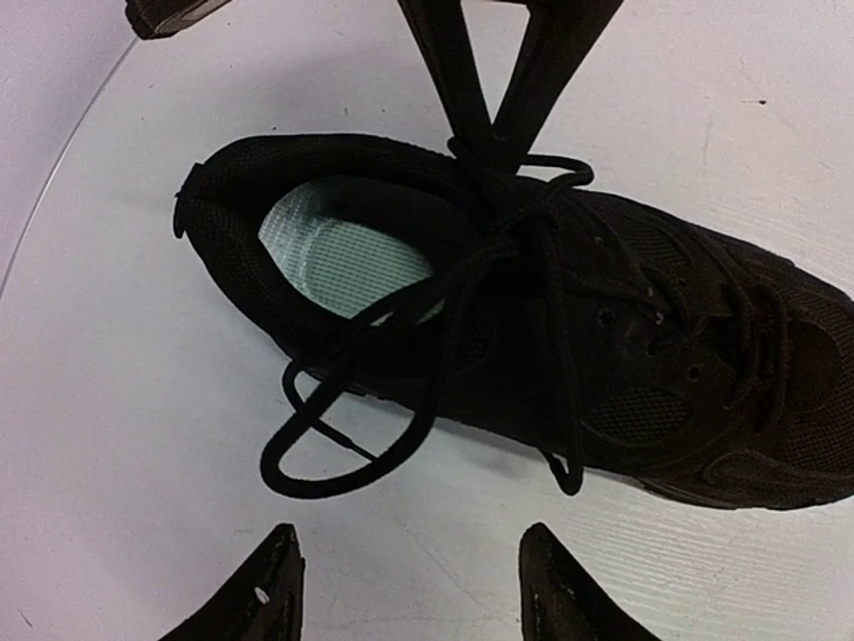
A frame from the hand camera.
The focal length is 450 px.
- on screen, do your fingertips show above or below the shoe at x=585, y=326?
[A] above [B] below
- [B]
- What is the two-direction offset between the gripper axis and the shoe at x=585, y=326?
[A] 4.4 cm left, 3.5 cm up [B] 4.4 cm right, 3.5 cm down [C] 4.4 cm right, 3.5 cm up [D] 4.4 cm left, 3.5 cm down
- [C]
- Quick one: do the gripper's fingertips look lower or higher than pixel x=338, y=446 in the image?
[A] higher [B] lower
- [B]
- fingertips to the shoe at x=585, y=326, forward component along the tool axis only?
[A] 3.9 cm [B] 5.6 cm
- [A]
